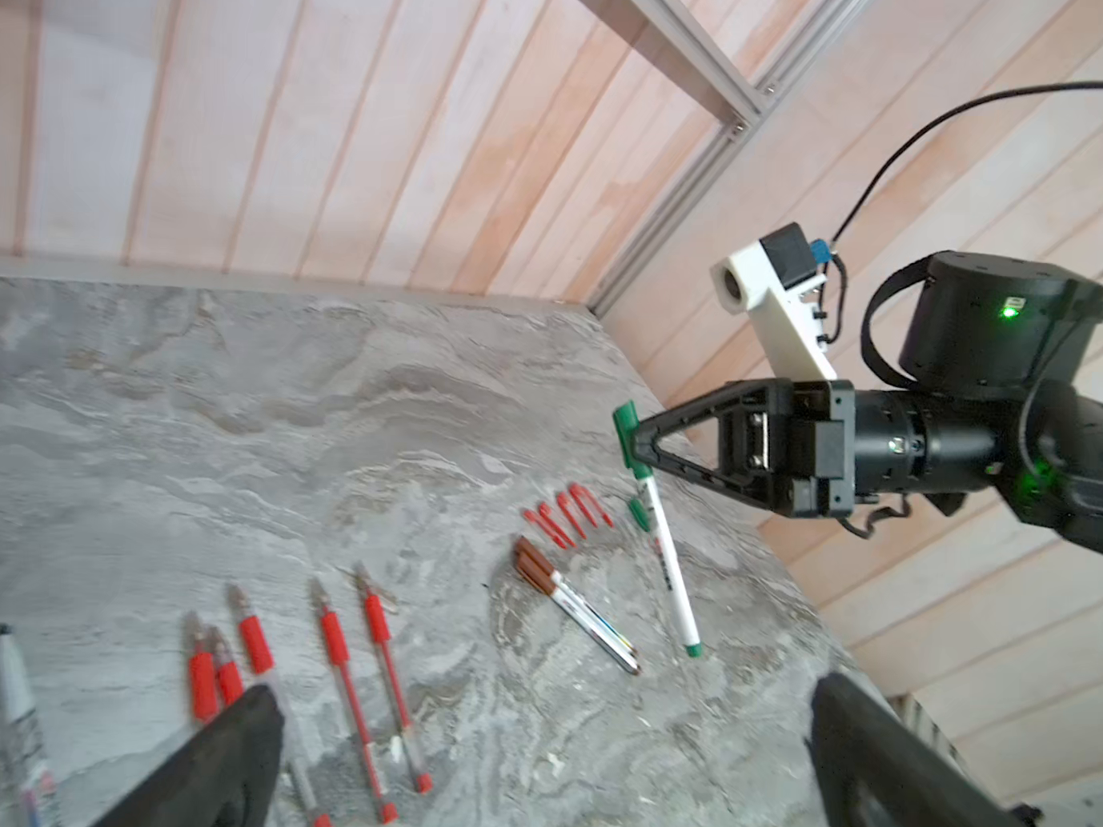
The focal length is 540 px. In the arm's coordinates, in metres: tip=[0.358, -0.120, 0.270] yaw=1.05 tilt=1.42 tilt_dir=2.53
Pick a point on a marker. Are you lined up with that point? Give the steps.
Marker: at (18, 709)
Spot straight below the gripper: below the picture
Offset right in the picture ≈ -0.114 m
Offset up in the picture ≈ 0.071 m
Picture right, in the arm's axes = (cos(yaw), sin(yaw)) = (cos(1.05), sin(1.05)) = (0.498, 0.867)
Picture up, in the arm's axes = (-sin(yaw), cos(yaw)) = (-0.867, 0.498)
Move = offset right · picture right + offset up · picture up = -0.114 · (0.498, 0.867) + 0.071 · (-0.867, 0.498) = (-0.118, -0.063) m
Goal = tip + move = (0.358, -0.120) + (-0.118, -0.063) = (0.240, -0.183) m
Length of the move = √((-0.118)² + (-0.063)²) = 0.134 m
Lined up (within 0.02 m)? 0.134 ≥ 0.02, so no
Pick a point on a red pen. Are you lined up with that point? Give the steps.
Red pen: at (371, 596)
Spot straight below the gripper: below the picture
Offset right in the picture ≈ 0.022 m
Offset up in the picture ≈ 0.173 m
Picture right, in the arm's axes = (cos(yaw), sin(yaw)) = (cos(1.05), sin(1.05)) = (0.498, 0.867)
Picture up, in the arm's axes = (-sin(yaw), cos(yaw)) = (-0.867, 0.498)
Move = offset right · picture right + offset up · picture up = 0.022 · (0.498, 0.867) + 0.173 · (-0.867, 0.498) = (-0.139, 0.105) m
Goal = tip + move = (0.358, -0.120) + (-0.139, 0.105) = (0.219, -0.015) m
Length of the move = √((-0.139)² + 0.105²) = 0.174 m
Lined up (within 0.02 m)? 0.174 ≥ 0.02, so no
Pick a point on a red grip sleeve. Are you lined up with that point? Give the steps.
Red grip sleeve: at (253, 636)
Spot straight below the gripper: below the picture
Offset right in the picture ≈ -0.036 m
Offset up in the picture ≈ 0.128 m
Picture right, in the arm's axes = (cos(yaw), sin(yaw)) = (cos(1.05), sin(1.05)) = (0.498, 0.867)
Picture up, in the arm's axes = (-sin(yaw), cos(yaw)) = (-0.867, 0.498)
Move = offset right · picture right + offset up · picture up = -0.036 · (0.498, 0.867) + 0.128 · (-0.867, 0.498) = (-0.129, 0.033) m
Goal = tip + move = (0.358, -0.120) + (-0.129, 0.033) = (0.229, -0.087) m
Length of the move = √((-0.129)² + 0.033²) = 0.133 m
Lined up (within 0.02 m)? 0.133 ≥ 0.02, so no
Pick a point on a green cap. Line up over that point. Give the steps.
Green cap: at (627, 419)
Spot straight below the gripper: below the picture
Offset right in the picture ≈ 0.094 m
Offset up in the picture ≈ 0.196 m
Picture right, in the arm's axes = (cos(yaw), sin(yaw)) = (cos(1.05), sin(1.05)) = (0.498, 0.867)
Picture up, in the arm's axes = (-sin(yaw), cos(yaw)) = (-0.867, 0.498)
Move = offset right · picture right + offset up · picture up = 0.094 · (0.498, 0.867) + 0.196 · (-0.867, 0.498) = (-0.123, 0.179) m
Goal = tip + move = (0.358, -0.120) + (-0.123, 0.179) = (0.235, 0.059) m
Length of the move = √((-0.123)² + 0.179²) = 0.217 m
Lined up to begin with (within 0.02 m)? 0.217 ≥ 0.02, so no
